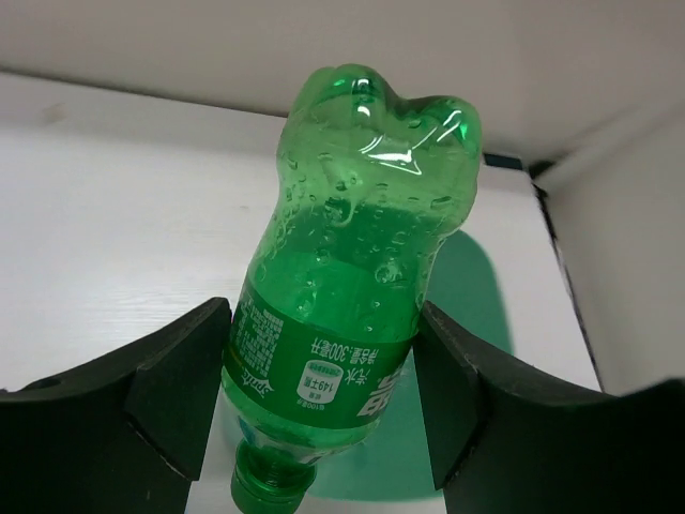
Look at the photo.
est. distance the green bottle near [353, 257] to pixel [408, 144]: 34mm
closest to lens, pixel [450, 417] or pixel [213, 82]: pixel [450, 417]
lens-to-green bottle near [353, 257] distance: 114mm
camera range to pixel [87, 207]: 499mm
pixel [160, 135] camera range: 570mm
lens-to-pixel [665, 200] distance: 706mm
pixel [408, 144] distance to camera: 112mm
